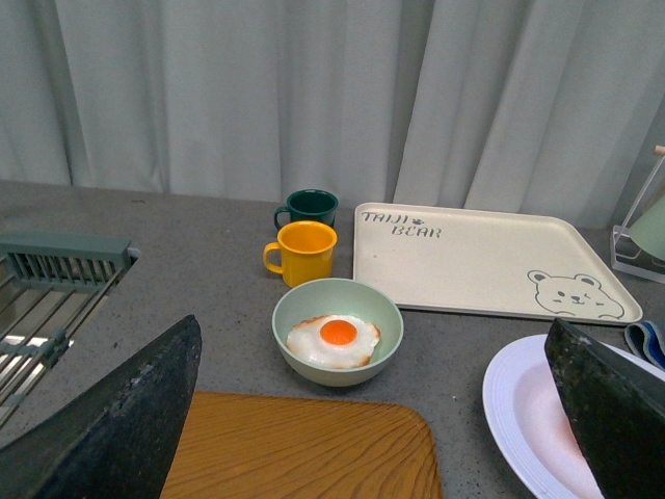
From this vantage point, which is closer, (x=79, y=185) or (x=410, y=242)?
(x=410, y=242)

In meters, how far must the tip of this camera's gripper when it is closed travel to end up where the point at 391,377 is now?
0.355

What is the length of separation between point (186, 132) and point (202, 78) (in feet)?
0.317

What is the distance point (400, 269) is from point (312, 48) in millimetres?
353

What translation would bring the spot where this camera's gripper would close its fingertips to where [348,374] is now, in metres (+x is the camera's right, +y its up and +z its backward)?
(0.005, -0.088, -0.269)

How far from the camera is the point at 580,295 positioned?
572mm

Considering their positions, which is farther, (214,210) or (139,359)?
(214,210)

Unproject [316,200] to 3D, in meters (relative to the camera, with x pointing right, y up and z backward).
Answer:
(-0.024, 0.086, -0.643)

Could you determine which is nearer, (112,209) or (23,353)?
(23,353)

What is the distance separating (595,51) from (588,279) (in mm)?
324

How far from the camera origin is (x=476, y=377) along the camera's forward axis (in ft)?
1.449

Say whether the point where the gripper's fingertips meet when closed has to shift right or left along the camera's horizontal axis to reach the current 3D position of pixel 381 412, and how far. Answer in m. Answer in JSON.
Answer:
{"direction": "right", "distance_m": 0.036}

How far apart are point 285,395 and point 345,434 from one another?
0.252 feet

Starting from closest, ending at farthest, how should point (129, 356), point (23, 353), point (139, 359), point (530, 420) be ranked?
point (139, 359) → point (530, 420) → point (129, 356) → point (23, 353)

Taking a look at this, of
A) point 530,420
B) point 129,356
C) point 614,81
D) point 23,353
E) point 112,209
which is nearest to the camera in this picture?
point 530,420

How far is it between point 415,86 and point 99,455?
2.180 feet

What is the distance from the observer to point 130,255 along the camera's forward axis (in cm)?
61.3

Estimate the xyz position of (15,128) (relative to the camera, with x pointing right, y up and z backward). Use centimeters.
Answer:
(-54.8, 22.0, -71.0)

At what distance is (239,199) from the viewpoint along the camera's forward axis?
0.765 m

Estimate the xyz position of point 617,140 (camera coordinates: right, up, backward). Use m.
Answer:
(0.446, 0.179, -0.641)

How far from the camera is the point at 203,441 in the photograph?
350 millimetres

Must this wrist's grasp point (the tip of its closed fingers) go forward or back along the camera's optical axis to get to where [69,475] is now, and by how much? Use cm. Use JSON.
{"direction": "back", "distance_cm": 4.4}

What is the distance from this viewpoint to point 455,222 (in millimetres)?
728

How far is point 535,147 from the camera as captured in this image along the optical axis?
2.149 ft

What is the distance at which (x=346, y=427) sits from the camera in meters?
0.369

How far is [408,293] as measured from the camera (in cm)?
55.5

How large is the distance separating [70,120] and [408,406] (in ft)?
2.385
